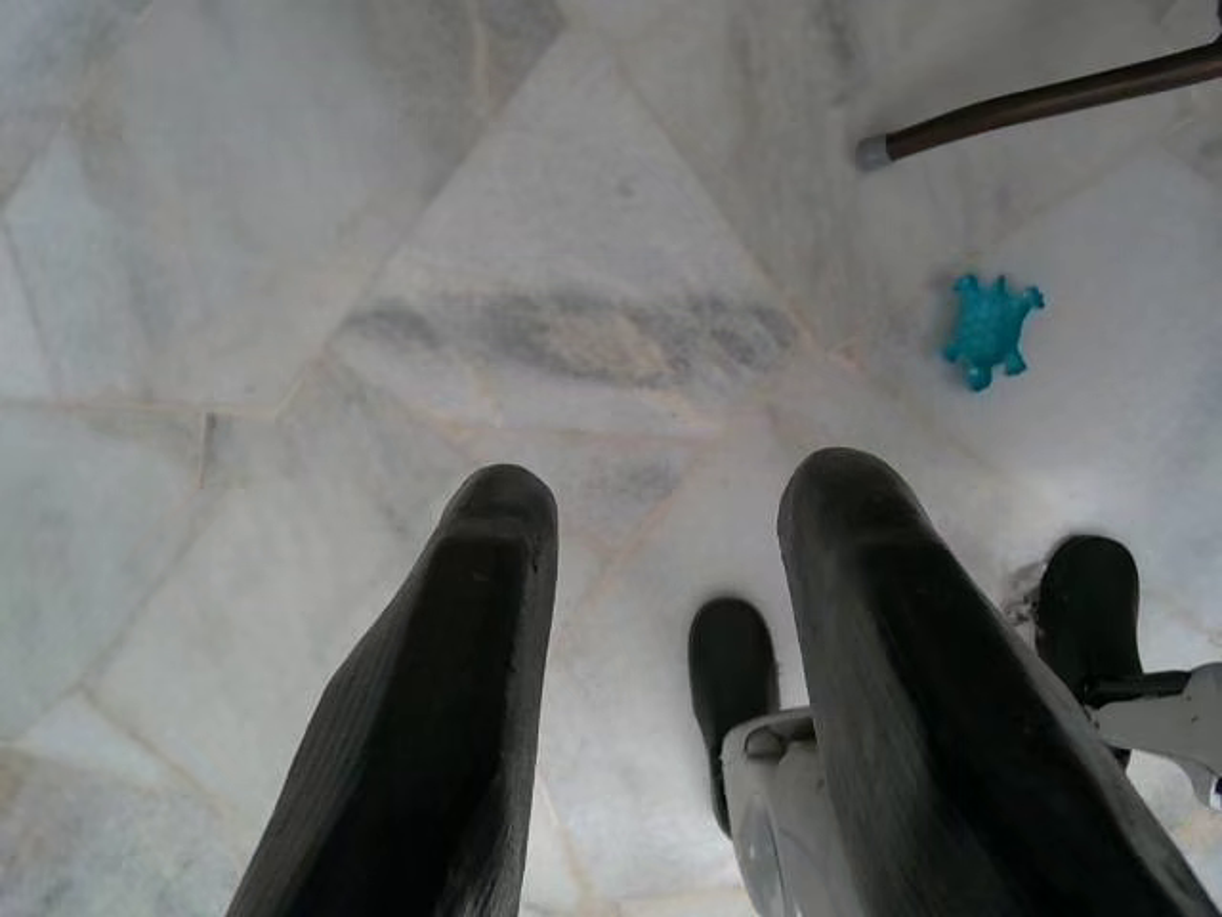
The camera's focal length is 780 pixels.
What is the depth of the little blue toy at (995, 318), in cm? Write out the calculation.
Actual span ≈ 9.0 cm
Opposite edges: (984, 388), (1002, 275)
Span in pixels = √((1002 - 984)² + (388 - 275)²) = 114 px
Depth = focal length × actual span / span in pixels = 780 × 9.0 / 114 = 61.6 cm
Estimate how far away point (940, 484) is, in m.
0.63
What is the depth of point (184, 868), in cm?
67.5
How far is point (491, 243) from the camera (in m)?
0.66
